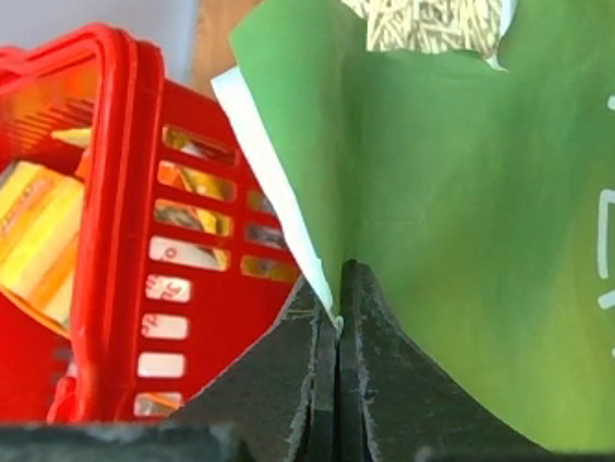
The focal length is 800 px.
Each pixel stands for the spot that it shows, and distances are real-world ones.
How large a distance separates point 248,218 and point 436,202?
21.6 cm

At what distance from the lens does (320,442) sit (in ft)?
0.24

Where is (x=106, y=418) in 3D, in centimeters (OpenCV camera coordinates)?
(-7.2, 6.7, 29.4)

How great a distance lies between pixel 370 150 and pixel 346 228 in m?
0.02

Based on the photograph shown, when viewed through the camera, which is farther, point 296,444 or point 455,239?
point 455,239

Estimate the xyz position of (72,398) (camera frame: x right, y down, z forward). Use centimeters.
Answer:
(-8.2, 5.9, 28.9)

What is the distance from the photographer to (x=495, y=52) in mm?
172

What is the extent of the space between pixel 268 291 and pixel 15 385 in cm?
28.6

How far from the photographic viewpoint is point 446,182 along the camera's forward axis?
15.6cm

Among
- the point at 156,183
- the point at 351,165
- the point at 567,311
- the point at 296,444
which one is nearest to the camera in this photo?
the point at 296,444

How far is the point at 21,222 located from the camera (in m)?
0.47

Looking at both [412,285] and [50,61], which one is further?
[50,61]

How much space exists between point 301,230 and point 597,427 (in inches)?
3.14

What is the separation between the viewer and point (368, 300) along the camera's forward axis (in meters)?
0.13

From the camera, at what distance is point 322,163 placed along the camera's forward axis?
133 mm

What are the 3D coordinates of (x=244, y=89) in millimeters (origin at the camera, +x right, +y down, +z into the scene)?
(-11, -25, 138)

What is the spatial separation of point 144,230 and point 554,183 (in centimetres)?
18.0

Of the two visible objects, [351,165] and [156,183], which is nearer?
[351,165]

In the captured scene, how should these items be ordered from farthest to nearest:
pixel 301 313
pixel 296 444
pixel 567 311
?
pixel 567 311 > pixel 301 313 > pixel 296 444

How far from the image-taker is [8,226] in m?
0.47

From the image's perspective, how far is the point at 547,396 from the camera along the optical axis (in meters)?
0.16

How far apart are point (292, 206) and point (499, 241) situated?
0.05 m

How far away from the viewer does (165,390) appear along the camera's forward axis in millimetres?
328
